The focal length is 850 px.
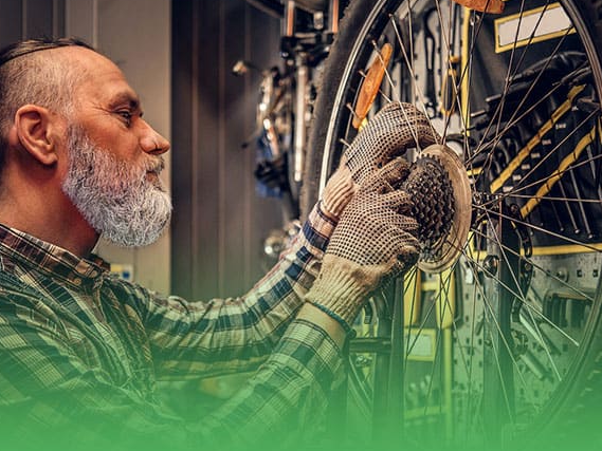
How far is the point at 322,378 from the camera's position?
114 centimetres

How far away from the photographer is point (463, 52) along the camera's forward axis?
6.35 ft

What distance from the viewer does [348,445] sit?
1.41 meters

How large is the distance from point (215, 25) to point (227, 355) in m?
2.28

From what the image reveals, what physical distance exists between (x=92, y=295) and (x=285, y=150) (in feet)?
5.82

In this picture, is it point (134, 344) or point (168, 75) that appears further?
point (168, 75)

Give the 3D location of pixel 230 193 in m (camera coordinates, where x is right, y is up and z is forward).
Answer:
(-0.29, 0.13, 3.52)

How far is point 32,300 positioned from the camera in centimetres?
109

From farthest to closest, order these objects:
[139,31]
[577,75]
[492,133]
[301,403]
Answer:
[139,31] → [492,133] → [577,75] → [301,403]

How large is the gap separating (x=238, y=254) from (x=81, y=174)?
2.30 metres

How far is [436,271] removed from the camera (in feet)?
4.50

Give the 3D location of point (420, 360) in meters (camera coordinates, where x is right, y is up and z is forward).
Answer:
(0.31, -0.35, 2.23)

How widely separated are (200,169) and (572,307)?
2.04 meters

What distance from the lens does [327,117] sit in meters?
1.73

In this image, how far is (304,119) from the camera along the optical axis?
2637 millimetres

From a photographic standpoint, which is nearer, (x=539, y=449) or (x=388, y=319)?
(x=539, y=449)

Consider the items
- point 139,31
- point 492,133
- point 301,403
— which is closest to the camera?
point 301,403

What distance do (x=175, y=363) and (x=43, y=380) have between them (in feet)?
1.53

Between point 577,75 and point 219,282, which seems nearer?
point 577,75

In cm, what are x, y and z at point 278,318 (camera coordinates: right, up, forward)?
(-4, -16, 144)

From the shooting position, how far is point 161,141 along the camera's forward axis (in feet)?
4.27

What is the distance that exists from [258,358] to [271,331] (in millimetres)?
59

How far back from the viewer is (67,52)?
127 cm
